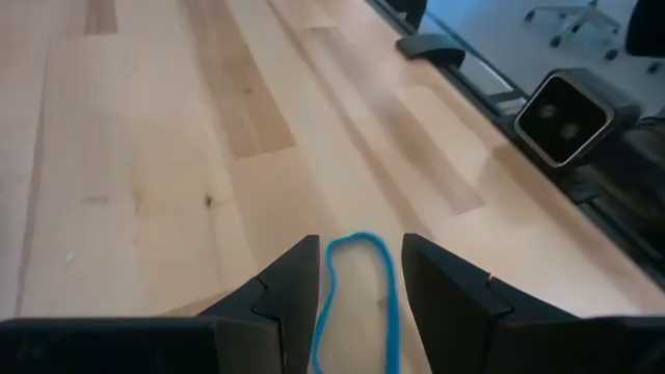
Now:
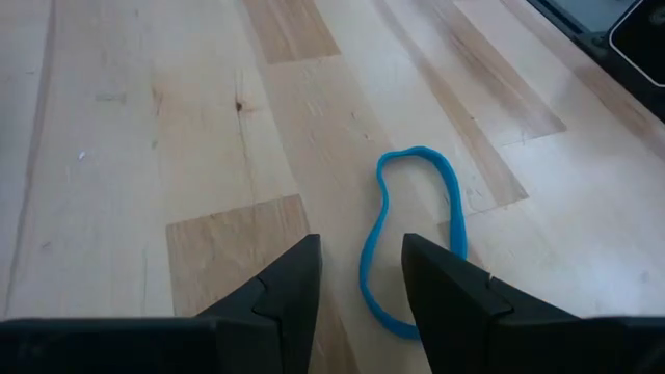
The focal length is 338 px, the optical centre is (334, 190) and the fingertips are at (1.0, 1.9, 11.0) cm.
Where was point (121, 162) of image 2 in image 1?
[104, 260]
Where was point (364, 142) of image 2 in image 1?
[316, 229]
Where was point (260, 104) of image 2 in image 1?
[226, 197]
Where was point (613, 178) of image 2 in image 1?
[524, 243]
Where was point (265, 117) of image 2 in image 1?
[231, 210]
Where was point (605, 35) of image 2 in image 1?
[512, 122]
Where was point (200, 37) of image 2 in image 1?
[174, 137]
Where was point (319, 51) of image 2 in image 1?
[278, 144]
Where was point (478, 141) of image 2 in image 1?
[412, 220]
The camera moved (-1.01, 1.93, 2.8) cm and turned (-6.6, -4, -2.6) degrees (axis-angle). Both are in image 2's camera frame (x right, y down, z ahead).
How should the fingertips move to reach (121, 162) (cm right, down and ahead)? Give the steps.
Match in image 1: (104, 260)
Lens distortion: small
Without the rotation = (104, 260) rotated by (6.6, 4, 2.6) degrees = (138, 209)
Parallax in y = 209 - 162 = 47 px
Pixels from centre = 209 - 190 = 19 px
Depth = (focal length × move down - pixels from centre × move ahead) / parallax = (338 × 1.93 - 19 × 2.8) / 47 = (652.34 - 53.2) / 47 = 599.14 / 47 = 12.7 cm
Right of the camera = (x - centre x) × depth / focal length = (121 - 334) × 12.7 / 338 = -8.0 cm
Down from the camera = (y - centre y) × depth / focal length = (162 - 190) × 12.7 / 338 = -1.1 cm
Offset = (right, down, depth) - fingertips = (-8.0, -1.1, 12.7) - (1.0, 1.9, 11.0) = (-9.0, -3.0, 1.7) cm
If I closed now, would that point be between the fingertips? no
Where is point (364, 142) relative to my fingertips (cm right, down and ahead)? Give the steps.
Match in image 1: (316, 229)
Lens distortion: small
Without the rotation = (316, 229) rotated by (6.6, 4, 2.6) degrees = (339, 190)
Parallax in y = 190 - 142 = 48 px
Pixels from centre = 190 - 190 = 0 px
Depth = (focal length × move down - pixels from centre × move ahead) / parallax = (338 × 1.93 - 0 × 2.8) / 48 = (652.34 - 0) / 48 = 652.34 / 48 = 13.6 cm
Right of the camera = (x - centre x) × depth / focal length = (364 - 334) × 13.6 / 338 = 1.2 cm
Down from the camera = (y - centre y) × depth / focal length = (142 - 190) × 13.6 / 338 = -1.9 cm
Offset = (right, down, depth) - fingertips = (1.2, -1.9, 13.6) - (1.0, 1.9, 11.0) = (0.2, -3.8, 2.6) cm
If I closed now, would that point be between the fingertips? no
